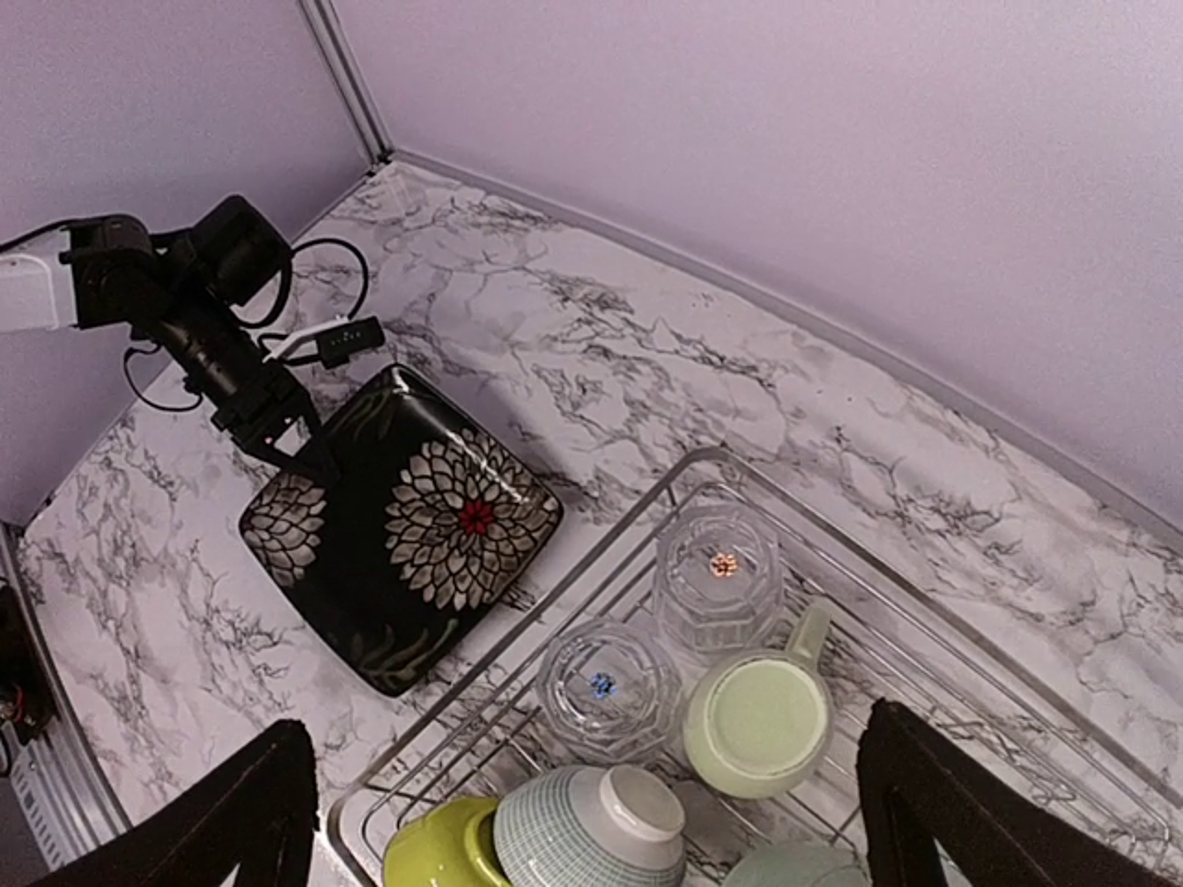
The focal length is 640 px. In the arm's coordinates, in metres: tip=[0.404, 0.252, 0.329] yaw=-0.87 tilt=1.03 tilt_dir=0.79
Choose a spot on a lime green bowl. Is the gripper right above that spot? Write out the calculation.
Lime green bowl: at (446, 849)
Going straight down, the gripper lands at: (655, 783)
Error right in the image ≈ -0.102 m
Error up in the image ≈ -0.036 m
Image right, in the arm's axes = (cos(yaw), sin(yaw)) = (cos(-0.87), sin(-0.87)) = (0.645, -0.764)
Image up, in the arm's axes = (-sin(yaw), cos(yaw)) = (0.764, 0.645)
Move = error right · image right + error up · image up = -0.102 · (0.645, -0.764) + (-0.036) · (0.764, 0.645) = (-0.093, 0.055) m
Goal = tip + move = (0.404, 0.252) + (-0.093, 0.055) = (0.311, 0.307) m
Length of the move = √((-0.093)² + 0.055²) = 0.108 m
Lined up (within 0.02 m)? 0.108 ≥ 0.02, so no
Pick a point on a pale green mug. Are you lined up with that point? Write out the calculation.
Pale green mug: at (758, 729)
Going straight down, the gripper lands at: (655, 783)
Error right in the image ≈ 0.049 m
Error up in the image ≈ 0.020 m
Image right, in the arm's axes = (cos(yaw), sin(yaw)) = (cos(-0.87), sin(-0.87)) = (0.645, -0.764)
Image up, in the arm's axes = (-sin(yaw), cos(yaw)) = (0.764, 0.645)
Move = error right · image right + error up · image up = 0.049 · (0.645, -0.764) + 0.020 · (0.764, 0.645) = (0.047, -0.025) m
Goal = tip + move = (0.404, 0.252) + (0.047, -0.025) = (0.451, 0.227) m
Length of the move = √(0.047² + (-0.025)²) = 0.053 m
Lined up (within 0.02 m)? 0.053 ≥ 0.02, so no
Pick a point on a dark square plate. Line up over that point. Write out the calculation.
Dark square plate: at (392, 558)
Going straight down, the gripper lands at: (655, 783)
Error right in the image ≈ -0.187 m
Error up in the image ≈ 0.161 m
Image right, in the arm's axes = (cos(yaw), sin(yaw)) = (cos(-0.87), sin(-0.87)) = (0.645, -0.764)
Image up, in the arm's axes = (-sin(yaw), cos(yaw)) = (0.764, 0.645)
Move = error right · image right + error up · image up = -0.187 · (0.645, -0.764) + 0.161 · (0.764, 0.645) = (0.002, 0.247) m
Goal = tip + move = (0.404, 0.252) + (0.002, 0.247) = (0.406, 0.499) m
Length of the move = √(0.002² + 0.247²) = 0.247 m
Lined up before moving (within 0.02 m)? 0.247 ≥ 0.02, so no
